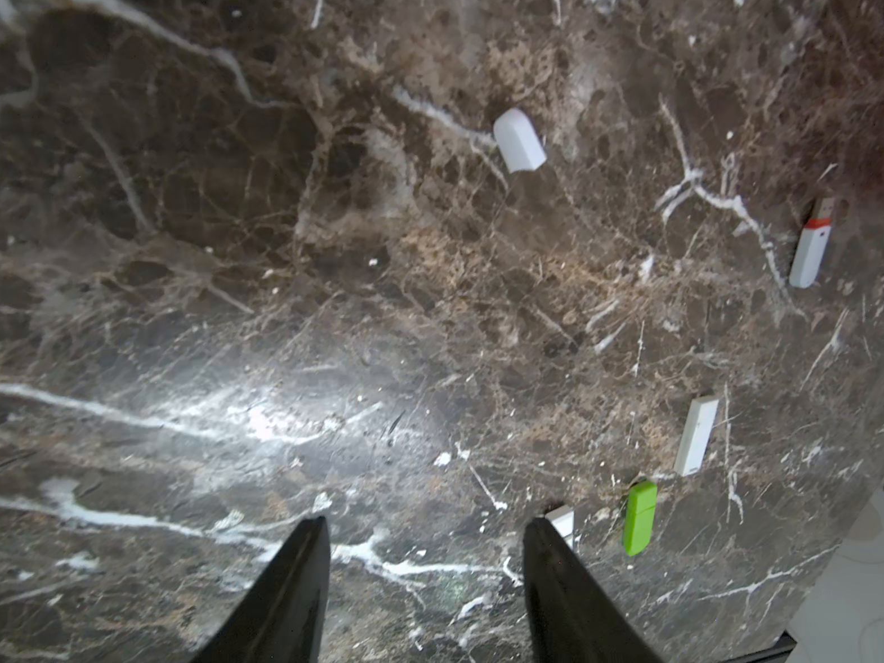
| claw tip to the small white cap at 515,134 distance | 13.3 centimetres |
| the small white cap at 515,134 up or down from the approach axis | up |
